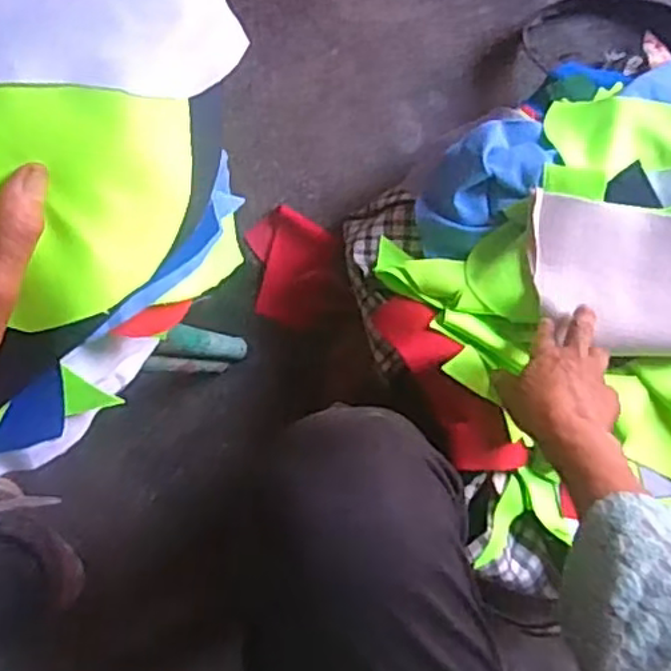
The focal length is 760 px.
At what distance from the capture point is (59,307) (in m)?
0.34

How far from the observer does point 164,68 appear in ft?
1.10

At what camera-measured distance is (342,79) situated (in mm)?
779

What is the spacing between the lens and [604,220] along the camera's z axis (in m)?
0.69

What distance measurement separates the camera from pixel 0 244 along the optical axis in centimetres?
31.1

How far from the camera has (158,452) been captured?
0.79 m

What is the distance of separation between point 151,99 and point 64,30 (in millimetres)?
49

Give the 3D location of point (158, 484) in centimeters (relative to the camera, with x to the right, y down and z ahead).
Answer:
(-18.9, 14.9, 79.2)

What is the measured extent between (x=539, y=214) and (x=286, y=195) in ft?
0.84

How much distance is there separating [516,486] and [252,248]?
339 millimetres

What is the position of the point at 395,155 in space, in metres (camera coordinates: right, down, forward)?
(0.059, -0.196, 0.790)

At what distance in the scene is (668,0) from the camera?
797 millimetres

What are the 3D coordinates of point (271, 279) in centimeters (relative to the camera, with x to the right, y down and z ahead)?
(-7.1, -6.5, 78.5)

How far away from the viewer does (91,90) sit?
0.32 metres

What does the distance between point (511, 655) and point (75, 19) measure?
73.3 cm

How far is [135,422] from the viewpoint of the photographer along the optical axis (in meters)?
0.78
